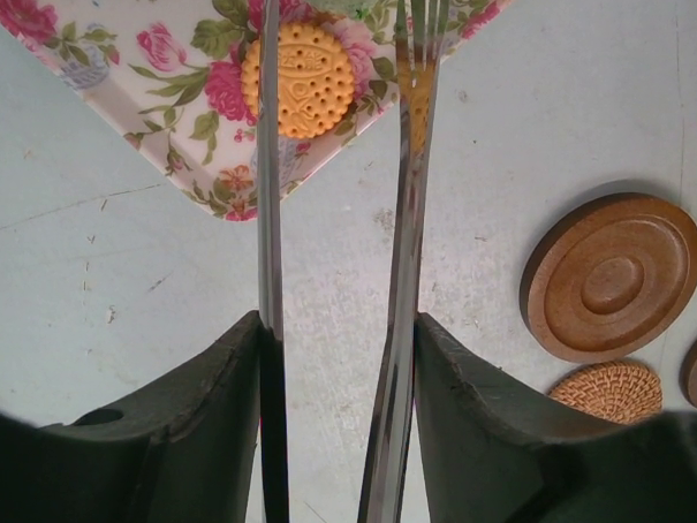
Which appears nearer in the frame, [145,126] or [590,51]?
[145,126]

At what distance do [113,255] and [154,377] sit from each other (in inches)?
3.05

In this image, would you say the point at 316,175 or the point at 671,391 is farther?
the point at 671,391

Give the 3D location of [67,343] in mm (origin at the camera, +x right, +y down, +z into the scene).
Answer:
(-151, 44, 264)

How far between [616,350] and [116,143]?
12.16 inches

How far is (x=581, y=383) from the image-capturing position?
1.068ft

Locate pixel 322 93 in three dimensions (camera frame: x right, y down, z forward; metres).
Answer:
(-0.012, -0.073, 0.215)

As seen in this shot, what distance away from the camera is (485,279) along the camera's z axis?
0.937 ft

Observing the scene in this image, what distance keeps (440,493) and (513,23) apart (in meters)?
0.209

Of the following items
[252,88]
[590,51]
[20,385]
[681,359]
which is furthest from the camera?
[681,359]

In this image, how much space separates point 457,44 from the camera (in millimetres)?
211

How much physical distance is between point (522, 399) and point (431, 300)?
0.204 metres

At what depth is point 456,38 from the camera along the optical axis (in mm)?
212

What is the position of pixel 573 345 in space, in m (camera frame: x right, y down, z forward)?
(0.139, 0.052, 0.306)

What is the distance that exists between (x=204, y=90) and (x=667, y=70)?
227 mm

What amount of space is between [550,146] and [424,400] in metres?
0.185

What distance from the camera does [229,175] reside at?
0.235m

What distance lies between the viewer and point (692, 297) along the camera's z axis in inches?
12.42

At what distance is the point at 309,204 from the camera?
0.250 meters

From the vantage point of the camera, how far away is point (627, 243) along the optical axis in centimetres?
27.9

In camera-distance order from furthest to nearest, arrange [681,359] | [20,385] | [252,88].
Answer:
[681,359] → [20,385] → [252,88]

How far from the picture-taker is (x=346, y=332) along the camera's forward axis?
287 millimetres

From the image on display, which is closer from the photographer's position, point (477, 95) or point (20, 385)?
point (477, 95)
